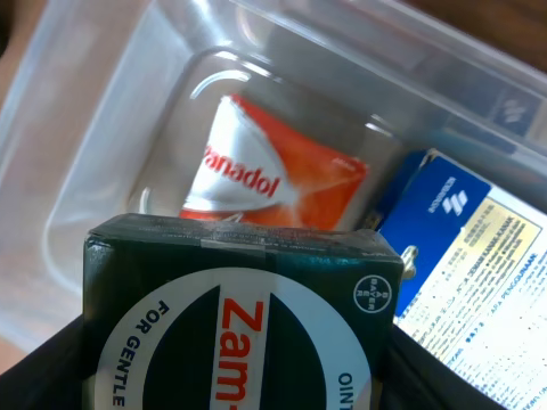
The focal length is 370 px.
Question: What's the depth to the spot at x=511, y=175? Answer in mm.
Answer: 173

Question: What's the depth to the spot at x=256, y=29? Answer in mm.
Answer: 183

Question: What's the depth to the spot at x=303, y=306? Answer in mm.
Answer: 73

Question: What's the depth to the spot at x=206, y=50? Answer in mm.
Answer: 186

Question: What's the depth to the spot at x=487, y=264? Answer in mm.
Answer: 168

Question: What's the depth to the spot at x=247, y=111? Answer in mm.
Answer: 151

